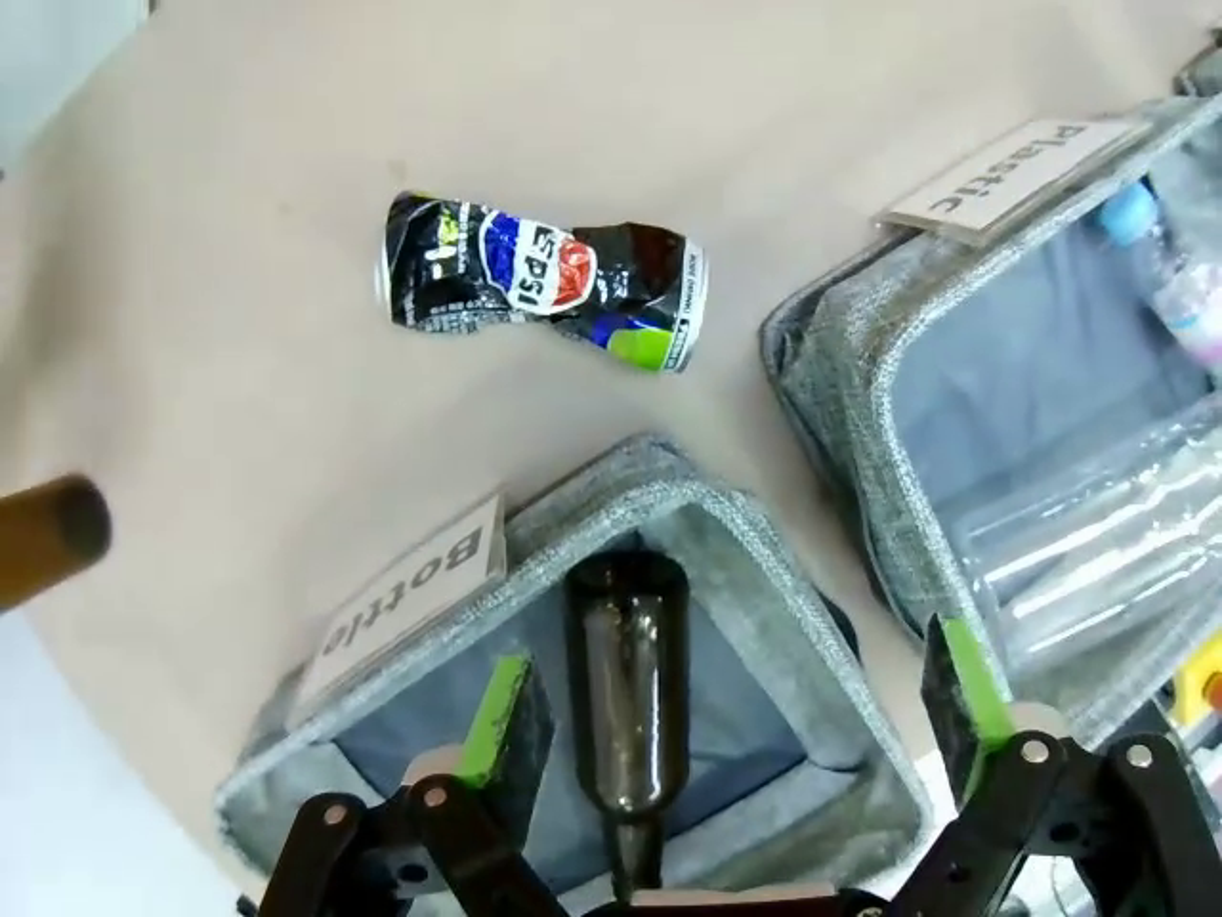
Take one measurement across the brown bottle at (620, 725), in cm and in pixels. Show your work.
Actual size: about 5.0 cm
Opposite edges: (575, 725), (688, 725)
Size in pixels = 688 - 575 = 113 px
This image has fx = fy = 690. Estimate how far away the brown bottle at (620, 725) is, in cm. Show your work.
Distance = focal length * actual size / size in pixels = 690 * 5.0 / 113 = 30.5 cm
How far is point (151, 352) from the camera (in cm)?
30.0
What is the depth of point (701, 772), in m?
0.341
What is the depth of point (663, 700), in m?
0.281
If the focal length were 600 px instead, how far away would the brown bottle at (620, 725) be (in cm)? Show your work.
Distance = focal length * actual size / size in pixels = 600 * 5.0 / 113 = 26.5 cm
